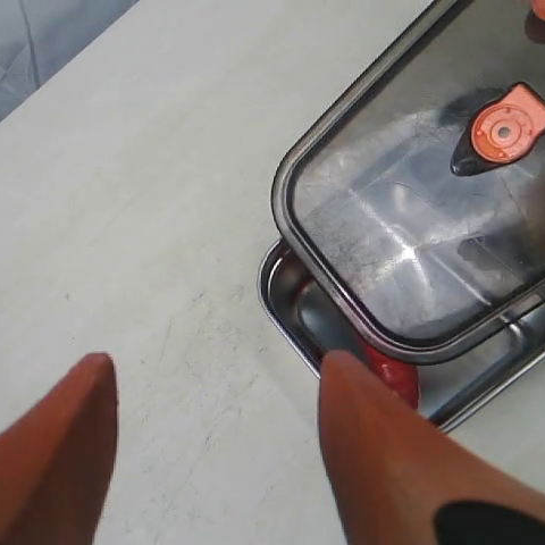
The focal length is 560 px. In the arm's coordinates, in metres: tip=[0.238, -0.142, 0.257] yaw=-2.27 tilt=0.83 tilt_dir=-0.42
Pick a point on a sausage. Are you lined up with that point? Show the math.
Sausage: at (400, 375)
Where the gripper would land if lowered vertically: (334, 469)
Offset right in the picture ≈ 0.046 m
Offset up in the picture ≈ 0.053 m
Picture right, in the arm's axes = (cos(yaw), sin(yaw)) = (cos(-2.27), sin(-2.27)) = (-0.644, -0.765)
Picture up, in the arm's axes = (-sin(yaw), cos(yaw)) = (0.765, -0.644)
Move = offset right × picture right + offset up × picture up = 0.046 × (-0.644, -0.765) + 0.053 × (0.765, -0.644) = (0.011, -0.069) m
New position = tip + move = (0.238, -0.142) + (0.011, -0.069) = (0.249, -0.211) m
Distance to move = √(0.011² + (-0.069)²) = 0.070 m
Lined up (within 0.02 m)? 0.070 ≥ 0.02, so no
